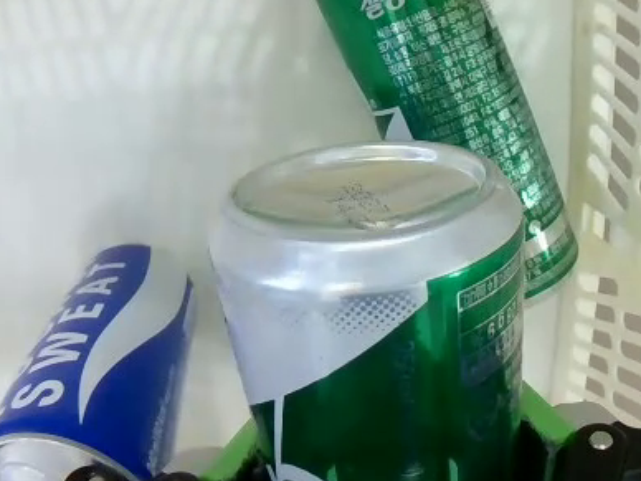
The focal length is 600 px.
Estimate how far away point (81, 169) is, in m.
0.226
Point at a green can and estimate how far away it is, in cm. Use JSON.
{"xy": [379, 338], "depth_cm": 9.0}
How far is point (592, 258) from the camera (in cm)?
23.2
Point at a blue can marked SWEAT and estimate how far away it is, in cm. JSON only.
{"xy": [81, 405], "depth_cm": 13.2}
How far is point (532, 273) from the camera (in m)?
0.198
